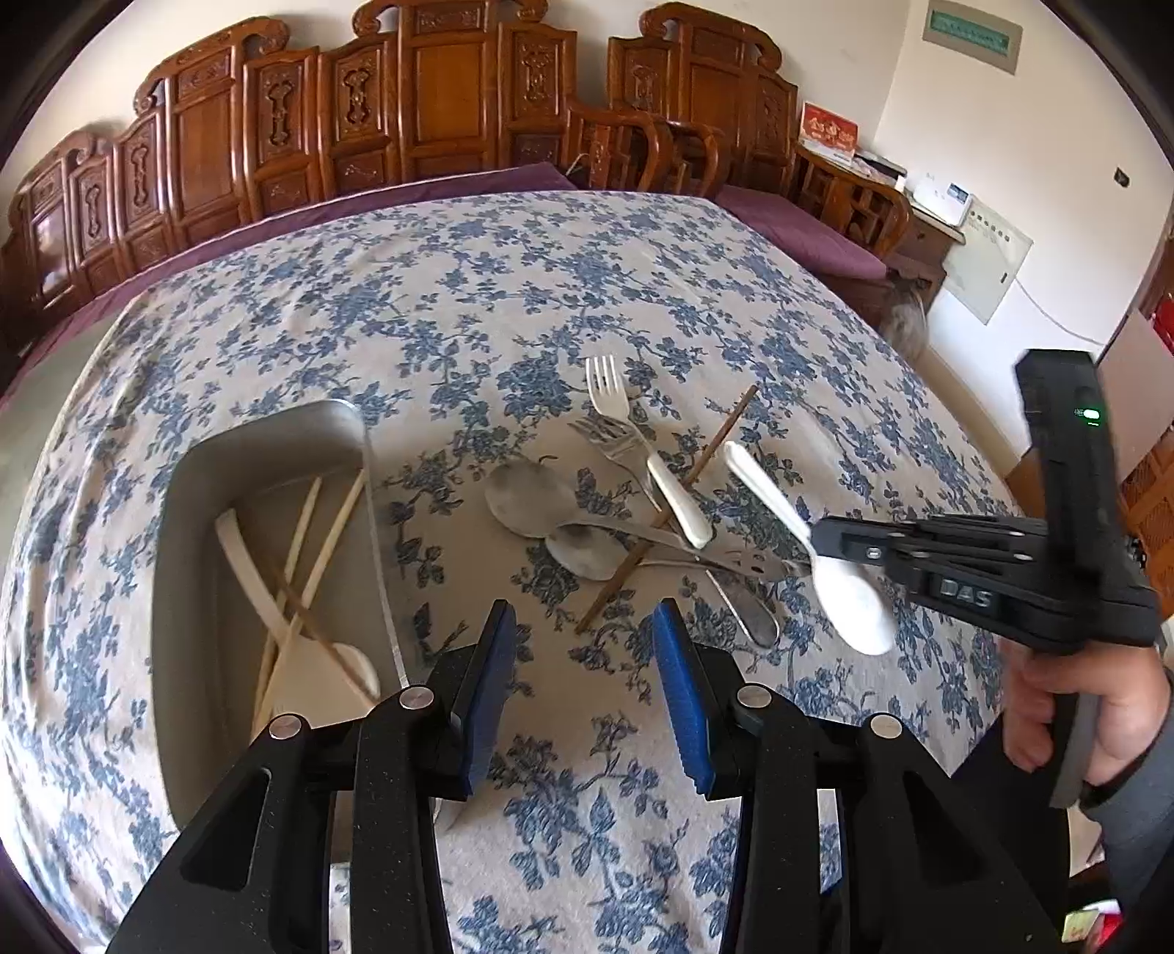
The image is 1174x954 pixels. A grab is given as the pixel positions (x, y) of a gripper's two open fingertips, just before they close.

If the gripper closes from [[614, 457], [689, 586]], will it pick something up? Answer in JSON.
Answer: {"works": false, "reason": "slips"}

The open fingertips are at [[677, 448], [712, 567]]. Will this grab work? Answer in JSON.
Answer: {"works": false, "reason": "slips"}

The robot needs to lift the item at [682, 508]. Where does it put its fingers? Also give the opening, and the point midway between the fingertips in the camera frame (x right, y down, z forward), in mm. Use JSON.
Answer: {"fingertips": [[643, 512], [697, 499]], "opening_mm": 35, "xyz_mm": [48, 3, 250]}

